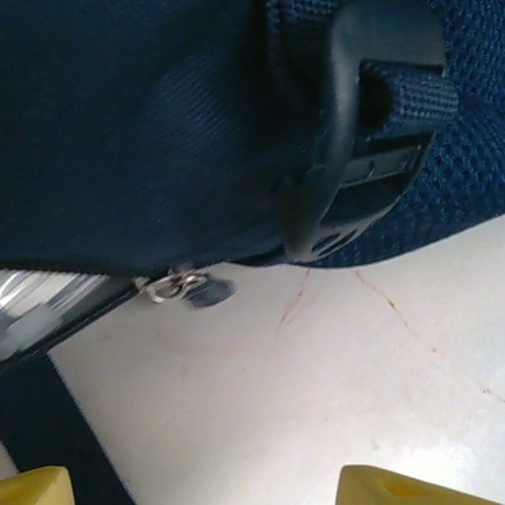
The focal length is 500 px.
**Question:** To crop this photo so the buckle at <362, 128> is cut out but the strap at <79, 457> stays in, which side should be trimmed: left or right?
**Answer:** Right

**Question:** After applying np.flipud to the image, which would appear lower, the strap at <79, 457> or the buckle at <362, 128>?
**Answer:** The buckle

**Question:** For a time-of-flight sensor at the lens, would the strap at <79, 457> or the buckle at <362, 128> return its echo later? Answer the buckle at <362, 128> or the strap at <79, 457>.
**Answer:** The strap

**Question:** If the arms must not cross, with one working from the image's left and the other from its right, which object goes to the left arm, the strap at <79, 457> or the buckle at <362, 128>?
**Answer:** The strap

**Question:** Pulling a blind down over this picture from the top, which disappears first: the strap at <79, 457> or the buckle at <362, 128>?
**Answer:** The buckle

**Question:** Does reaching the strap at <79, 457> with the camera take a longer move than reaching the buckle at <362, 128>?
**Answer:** Yes

